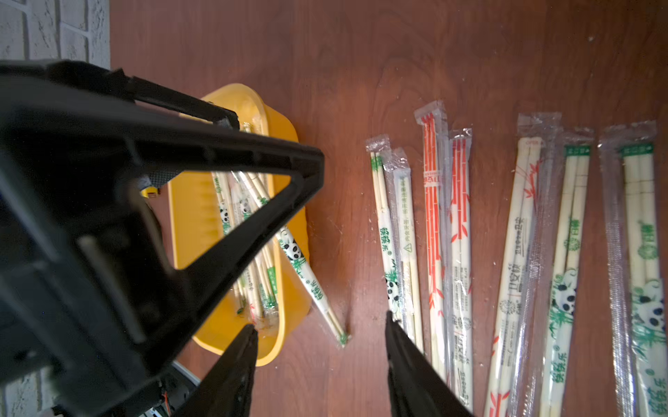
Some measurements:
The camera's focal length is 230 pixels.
What's the camera's distance to point x=230, y=308? Report lengths in centimetres. Answer: Roughly 29.8 cm
Find the distance between point x=602, y=128 and point x=331, y=213. Report lengths in centimetres. Answer: Roughly 19.2 cm
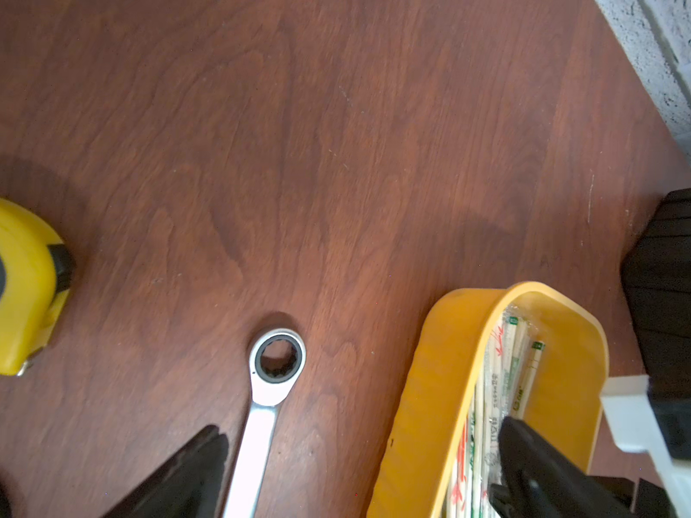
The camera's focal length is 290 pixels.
What's the camera's distance to point x=280, y=352? Report lengths in centimetres. Answer: Roughly 17.4 cm
Find the distance between point x=187, y=201 and point x=280, y=352. Report lengths in centimetres. Answer: Roughly 9.1 cm
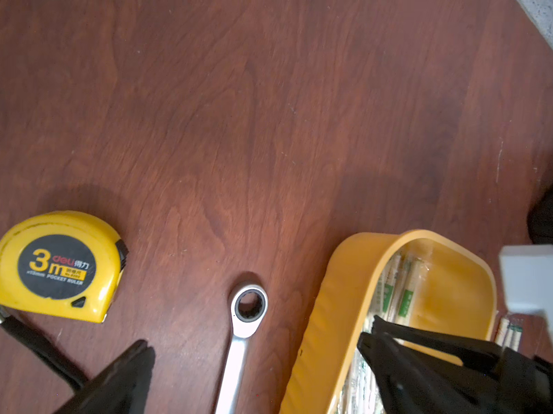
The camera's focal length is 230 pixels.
What's the camera's distance to the yellow tape measure located at x=53, y=265? Report lengths in centimetres. Answer: Roughly 11.9 cm
Find the distance between the silver wrench located at x=243, y=322 and the yellow tape measure located at x=53, y=265. Report lengths in centimetres. Answer: Roughly 12.6 cm
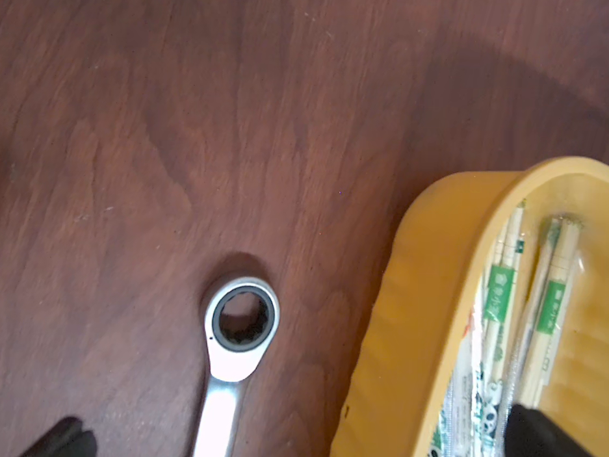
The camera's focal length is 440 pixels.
What's the camera's distance to the wrench located at x=229, y=385? Report lengths in centimetres. Answer: Roughly 19.1 cm
Find the distance between the wrench located at x=229, y=385 and point x=551, y=357. Report lengths in centimetres. Answer: Roughly 18.1 cm
